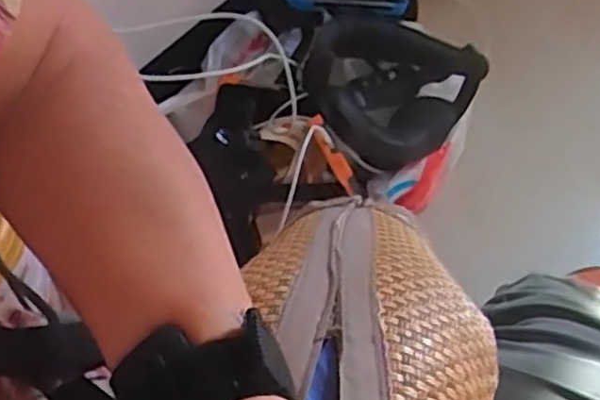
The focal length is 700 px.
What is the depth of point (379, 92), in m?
0.747
